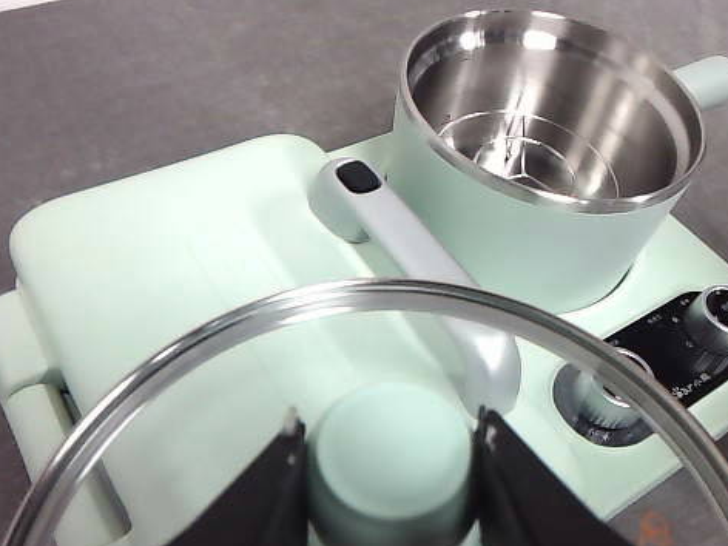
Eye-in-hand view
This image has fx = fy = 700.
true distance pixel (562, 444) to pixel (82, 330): 20.6 cm
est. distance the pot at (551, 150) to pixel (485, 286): 11.4 cm
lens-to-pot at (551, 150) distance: 41.9 cm
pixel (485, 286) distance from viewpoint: 35.7 cm
